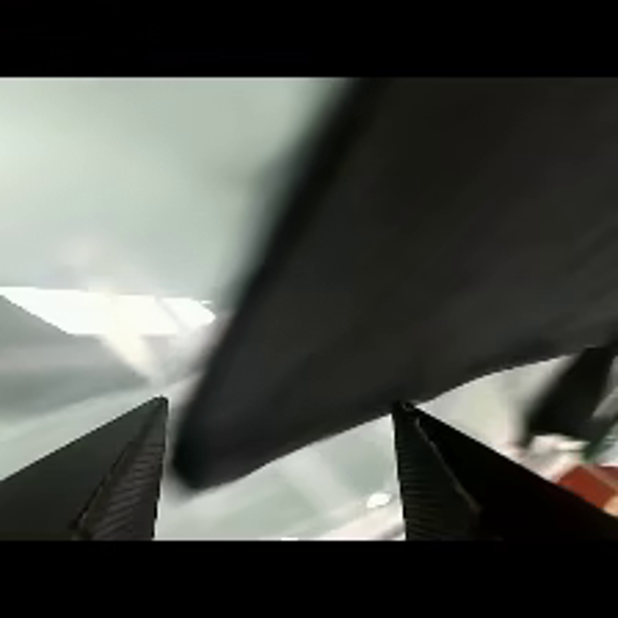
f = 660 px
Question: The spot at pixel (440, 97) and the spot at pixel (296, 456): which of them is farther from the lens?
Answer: the spot at pixel (296, 456)

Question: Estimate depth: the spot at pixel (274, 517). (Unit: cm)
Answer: 29 cm

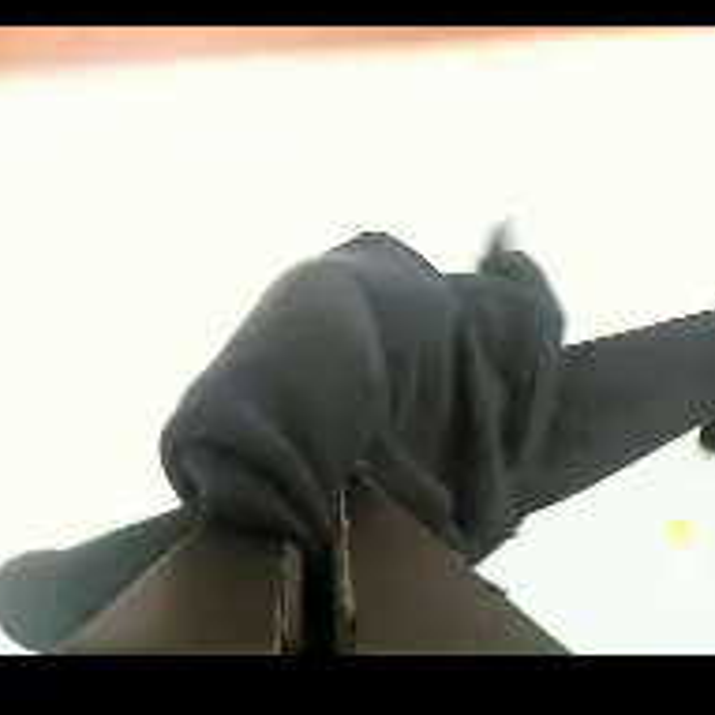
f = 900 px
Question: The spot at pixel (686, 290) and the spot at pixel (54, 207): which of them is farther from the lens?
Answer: the spot at pixel (686, 290)

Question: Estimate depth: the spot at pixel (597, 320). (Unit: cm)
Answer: 88 cm

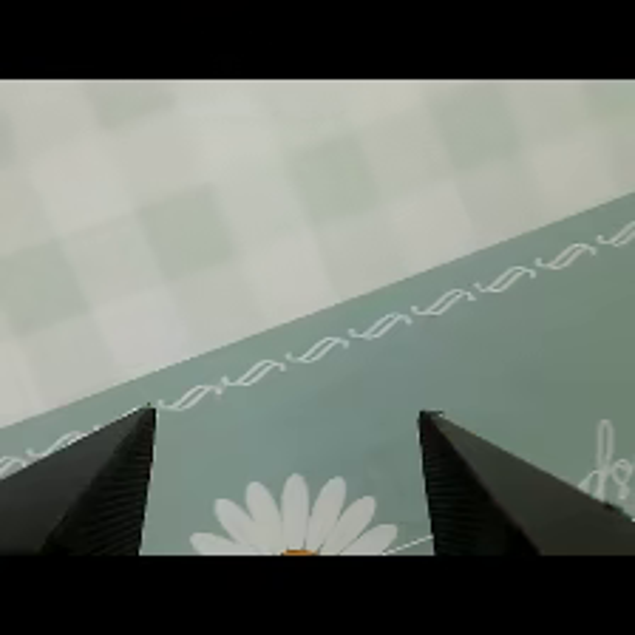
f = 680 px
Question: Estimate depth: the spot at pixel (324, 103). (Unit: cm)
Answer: 33 cm

